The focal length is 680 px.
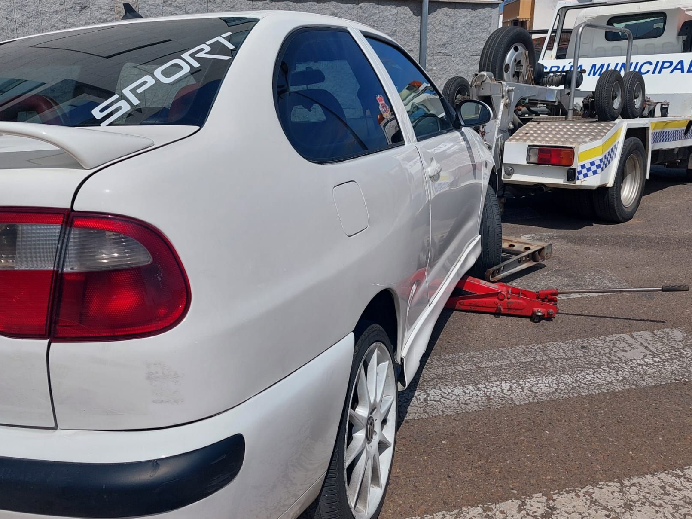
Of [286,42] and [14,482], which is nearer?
[14,482]

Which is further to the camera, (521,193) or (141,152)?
(521,193)

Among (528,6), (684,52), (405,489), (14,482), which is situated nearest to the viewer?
(14,482)

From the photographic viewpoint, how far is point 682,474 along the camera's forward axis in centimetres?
276

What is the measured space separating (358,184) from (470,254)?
2081 millimetres

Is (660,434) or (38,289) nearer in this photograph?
(38,289)

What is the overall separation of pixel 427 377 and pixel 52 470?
2.48 m

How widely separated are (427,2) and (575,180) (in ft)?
19.7

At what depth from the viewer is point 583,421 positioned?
3.16m

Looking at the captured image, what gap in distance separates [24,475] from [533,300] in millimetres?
3581

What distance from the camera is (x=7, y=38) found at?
9.55 metres

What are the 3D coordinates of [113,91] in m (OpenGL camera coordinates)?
(-0.70, 0.51, -2.02)

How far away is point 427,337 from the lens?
3.01 m

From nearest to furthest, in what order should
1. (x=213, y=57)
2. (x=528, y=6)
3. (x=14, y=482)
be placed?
1. (x=14, y=482)
2. (x=213, y=57)
3. (x=528, y=6)

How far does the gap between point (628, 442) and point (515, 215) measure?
5.12 m

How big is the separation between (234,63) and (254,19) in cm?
43

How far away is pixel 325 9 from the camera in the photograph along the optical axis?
11.1 m

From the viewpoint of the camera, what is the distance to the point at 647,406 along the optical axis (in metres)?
3.30

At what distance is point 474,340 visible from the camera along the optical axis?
13.7 ft

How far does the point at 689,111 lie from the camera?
875cm

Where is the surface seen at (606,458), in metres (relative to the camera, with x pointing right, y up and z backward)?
(1.08, -0.83, -2.86)

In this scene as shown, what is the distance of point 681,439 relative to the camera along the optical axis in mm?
3015

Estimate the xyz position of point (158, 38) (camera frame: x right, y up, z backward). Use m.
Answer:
(-0.64, 0.76, -2.31)
